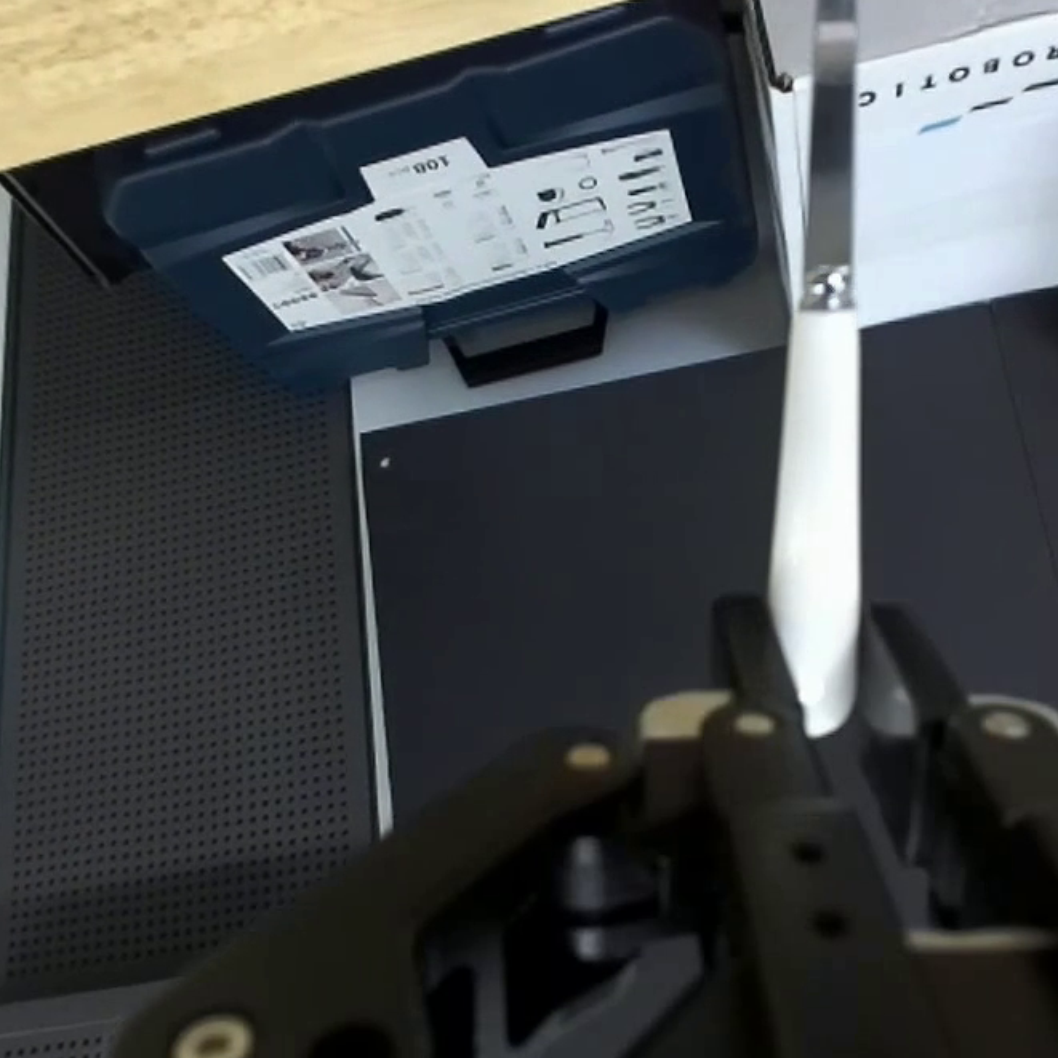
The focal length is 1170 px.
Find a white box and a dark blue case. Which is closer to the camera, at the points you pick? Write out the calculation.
White box: at (996, 108), depth: about 60.7 cm
Dark blue case: at (213, 184), depth: about 68.0 cm
Depths: 60.7 < 68.0
Answer: white box
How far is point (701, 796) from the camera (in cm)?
12.2
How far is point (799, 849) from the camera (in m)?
0.10
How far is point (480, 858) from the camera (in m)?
0.10
